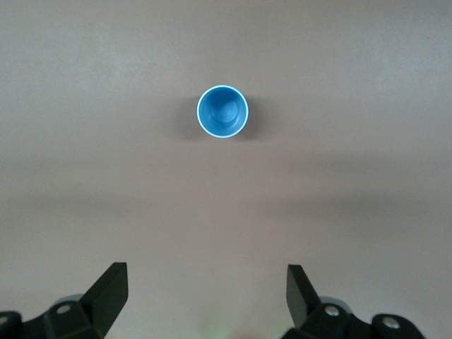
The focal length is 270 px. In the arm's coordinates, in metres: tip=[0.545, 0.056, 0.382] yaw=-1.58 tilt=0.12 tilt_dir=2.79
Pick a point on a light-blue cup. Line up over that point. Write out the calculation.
Light-blue cup: at (222, 105)
Going straight down, the gripper lands at: (227, 157)
Gap right in the picture ~ -0.009 m
Gap up in the picture ~ 0.098 m
Picture right, in the arm's axes = (cos(yaw), sin(yaw)) = (cos(-1.58), sin(-1.58)) = (-0.009, -1.000)
Picture up, in the arm's axes = (-sin(yaw), cos(yaw)) = (1.000, -0.009)
Move = gap right * picture right + gap up * picture up = -0.009 * (-0.009, -1.000) + 0.098 * (1.000, -0.009) = (0.098, 0.008) m
Target = tip + move = (0.545, 0.056) + (0.098, 0.008) = (0.643, 0.064) m
Distance to move = sqrt(0.098**2 + 0.008**2) = 0.098 m
Already lined up (within 0.02 m)? 0.098 >= 0.02, so no
